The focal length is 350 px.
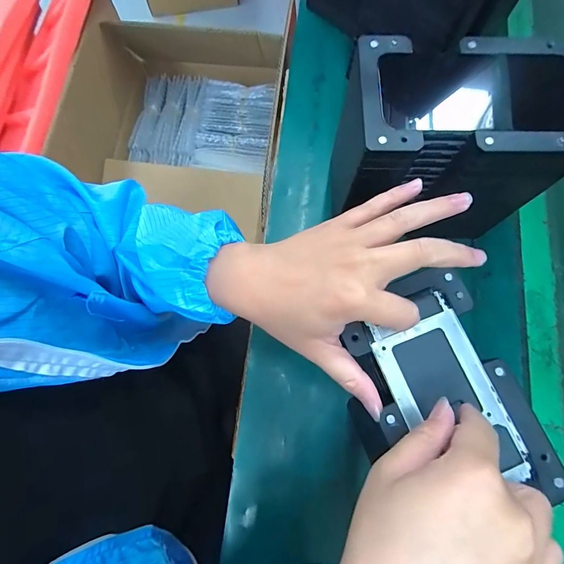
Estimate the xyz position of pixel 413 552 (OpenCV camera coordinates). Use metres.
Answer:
(0.059, 0.122, 0.159)

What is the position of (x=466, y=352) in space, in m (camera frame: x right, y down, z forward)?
(0.147, 0.056, 0.282)

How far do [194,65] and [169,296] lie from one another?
0.641m

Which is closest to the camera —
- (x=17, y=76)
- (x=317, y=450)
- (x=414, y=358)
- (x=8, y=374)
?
(x=8, y=374)

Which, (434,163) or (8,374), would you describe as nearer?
(8,374)

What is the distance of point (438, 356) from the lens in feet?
0.921

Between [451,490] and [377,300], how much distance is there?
11.1 cm

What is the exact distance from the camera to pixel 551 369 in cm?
38.9

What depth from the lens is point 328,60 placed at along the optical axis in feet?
1.628

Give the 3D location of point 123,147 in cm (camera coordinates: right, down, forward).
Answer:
(-31.7, -26.9, 70.7)

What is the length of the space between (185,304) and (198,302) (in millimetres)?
11

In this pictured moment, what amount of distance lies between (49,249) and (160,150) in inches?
20.69

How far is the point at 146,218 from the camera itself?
0.300 m

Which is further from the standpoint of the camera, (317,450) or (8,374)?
(317,450)

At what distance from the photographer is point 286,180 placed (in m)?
0.455

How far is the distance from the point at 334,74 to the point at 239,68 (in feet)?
0.991

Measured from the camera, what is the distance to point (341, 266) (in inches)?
9.40

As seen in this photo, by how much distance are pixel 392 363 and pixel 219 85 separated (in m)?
0.682

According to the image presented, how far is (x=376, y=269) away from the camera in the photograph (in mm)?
234

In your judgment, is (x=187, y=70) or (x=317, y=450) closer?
(x=317, y=450)

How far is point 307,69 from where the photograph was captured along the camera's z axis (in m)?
0.500

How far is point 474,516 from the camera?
160 mm

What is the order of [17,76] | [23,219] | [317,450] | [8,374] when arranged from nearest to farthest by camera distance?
[8,374]
[23,219]
[317,450]
[17,76]
